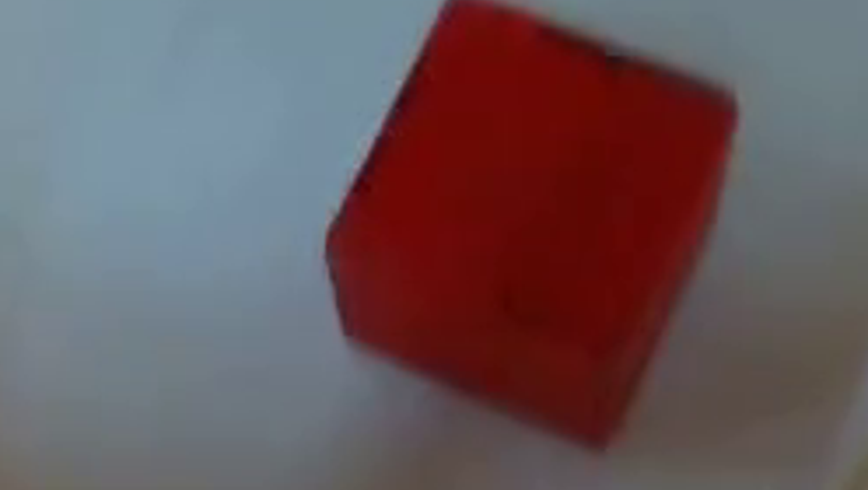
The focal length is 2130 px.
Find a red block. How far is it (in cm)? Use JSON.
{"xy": [530, 215], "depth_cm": 32.3}
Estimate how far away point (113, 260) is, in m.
0.38
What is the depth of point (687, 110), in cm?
32.8
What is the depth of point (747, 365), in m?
0.36
